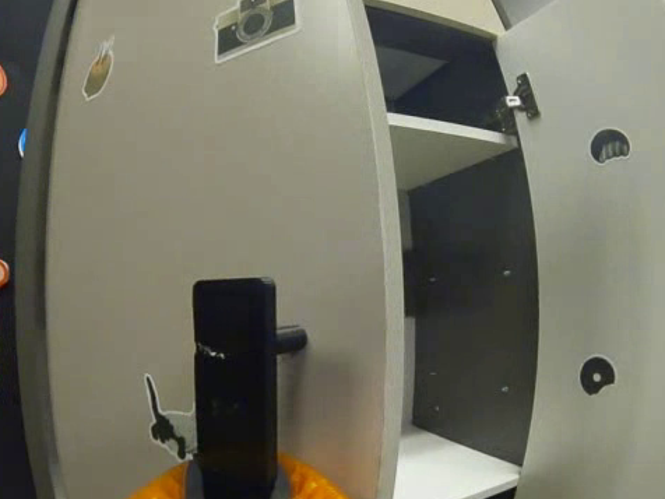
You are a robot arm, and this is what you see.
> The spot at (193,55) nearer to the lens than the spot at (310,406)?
nope
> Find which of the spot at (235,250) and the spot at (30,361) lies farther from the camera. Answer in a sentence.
Given the spot at (235,250) and the spot at (30,361), the farther one from the lens is the spot at (30,361).
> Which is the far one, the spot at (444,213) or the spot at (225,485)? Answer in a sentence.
Between the spot at (444,213) and the spot at (225,485), the one lying at greater depth is the spot at (444,213).
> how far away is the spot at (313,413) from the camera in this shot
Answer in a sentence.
Seen from the camera, the spot at (313,413) lies at a depth of 14.3 centimetres.
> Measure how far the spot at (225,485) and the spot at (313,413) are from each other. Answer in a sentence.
Measured point to point, the spot at (225,485) and the spot at (313,413) are 4.1 centimetres apart.
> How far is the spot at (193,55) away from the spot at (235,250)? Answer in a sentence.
The real-world distance between the spot at (193,55) and the spot at (235,250) is approximately 10.9 centimetres.
